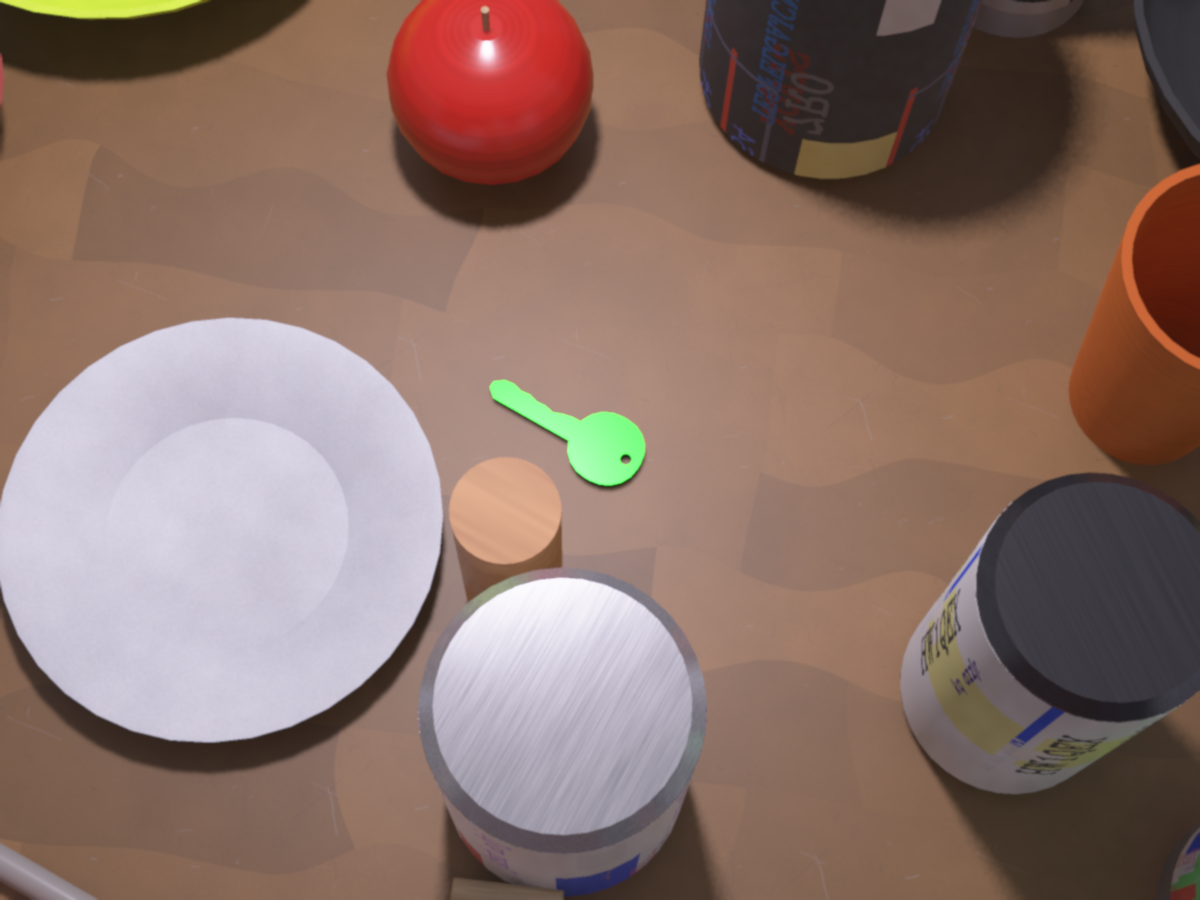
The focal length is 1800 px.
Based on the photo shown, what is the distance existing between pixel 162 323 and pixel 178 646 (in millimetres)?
114

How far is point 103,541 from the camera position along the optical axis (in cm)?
58.1

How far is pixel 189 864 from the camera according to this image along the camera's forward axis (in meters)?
0.551

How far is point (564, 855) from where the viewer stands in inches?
17.79

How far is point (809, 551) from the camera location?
587mm

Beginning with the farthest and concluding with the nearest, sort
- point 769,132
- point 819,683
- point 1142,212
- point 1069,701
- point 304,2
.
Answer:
point 304,2
point 769,132
point 819,683
point 1142,212
point 1069,701

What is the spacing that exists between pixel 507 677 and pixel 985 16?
32.7 cm

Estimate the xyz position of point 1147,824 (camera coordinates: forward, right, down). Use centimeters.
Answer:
(55.9, 17.0, 11.6)

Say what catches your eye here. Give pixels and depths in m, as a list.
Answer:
- plate [219,530]: 0.583 m
- can [563,727]: 0.456 m

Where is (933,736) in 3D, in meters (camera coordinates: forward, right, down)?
(0.544, 0.101, 0.087)

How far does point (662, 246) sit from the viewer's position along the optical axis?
62.4cm

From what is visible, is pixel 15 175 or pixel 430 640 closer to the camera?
pixel 430 640

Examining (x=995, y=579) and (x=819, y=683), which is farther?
(x=819, y=683)

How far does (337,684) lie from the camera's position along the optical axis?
1.821 feet

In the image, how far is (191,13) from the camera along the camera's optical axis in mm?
653

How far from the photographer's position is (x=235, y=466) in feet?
1.936

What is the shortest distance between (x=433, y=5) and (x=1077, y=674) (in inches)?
11.77

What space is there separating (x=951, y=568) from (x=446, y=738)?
0.671 ft
